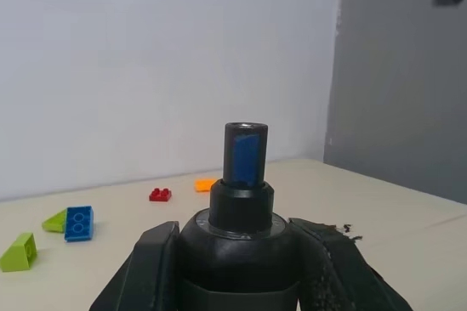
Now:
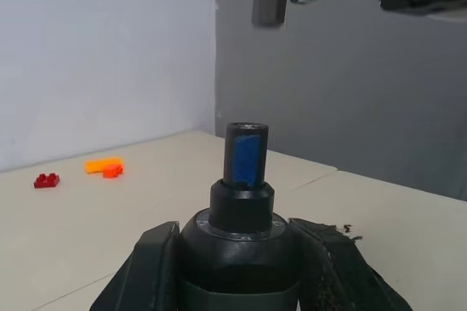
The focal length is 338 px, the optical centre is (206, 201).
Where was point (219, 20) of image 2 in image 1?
[338, 46]
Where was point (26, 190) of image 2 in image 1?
[143, 202]
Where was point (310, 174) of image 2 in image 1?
[438, 213]
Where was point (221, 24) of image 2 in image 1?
[340, 50]
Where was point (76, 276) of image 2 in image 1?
hidden
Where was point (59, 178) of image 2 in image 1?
[171, 194]
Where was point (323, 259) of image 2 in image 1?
on the gripper
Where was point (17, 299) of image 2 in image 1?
hidden
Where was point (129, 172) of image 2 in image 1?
hidden
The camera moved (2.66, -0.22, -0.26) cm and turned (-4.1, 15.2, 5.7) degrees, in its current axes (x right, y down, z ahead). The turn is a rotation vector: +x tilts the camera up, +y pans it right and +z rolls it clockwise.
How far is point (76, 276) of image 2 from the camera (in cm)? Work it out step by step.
Match in image 1: hidden, so can't triangulate
Depth by eye ≈ 31.8 cm
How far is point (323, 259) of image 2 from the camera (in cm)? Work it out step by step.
Match in image 1: it moves with the camera, so can't triangulate
Depth by eye ≈ 7.4 cm
